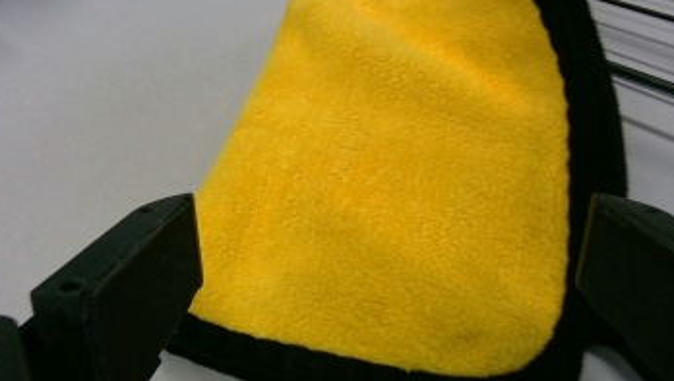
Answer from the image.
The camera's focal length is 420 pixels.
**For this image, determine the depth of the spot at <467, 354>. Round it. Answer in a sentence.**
The distance from the camera to the spot at <467, 354> comes out to 5 inches.

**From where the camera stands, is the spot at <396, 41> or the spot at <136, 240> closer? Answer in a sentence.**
From the camera's viewpoint, the closer of the spot at <396, 41> and the spot at <136, 240> is the spot at <136, 240>.

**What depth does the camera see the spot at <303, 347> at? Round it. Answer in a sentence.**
Measured from the camera, the spot at <303, 347> is 6 inches away.

